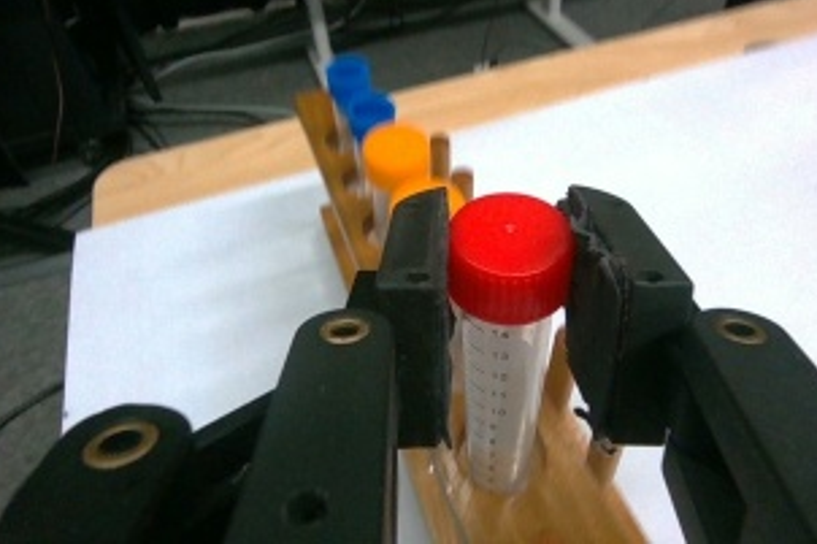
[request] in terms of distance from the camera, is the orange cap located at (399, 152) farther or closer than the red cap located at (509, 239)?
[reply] farther
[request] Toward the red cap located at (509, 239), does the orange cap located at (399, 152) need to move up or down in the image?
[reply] down
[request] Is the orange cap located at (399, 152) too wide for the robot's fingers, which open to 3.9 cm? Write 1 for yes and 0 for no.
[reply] 0
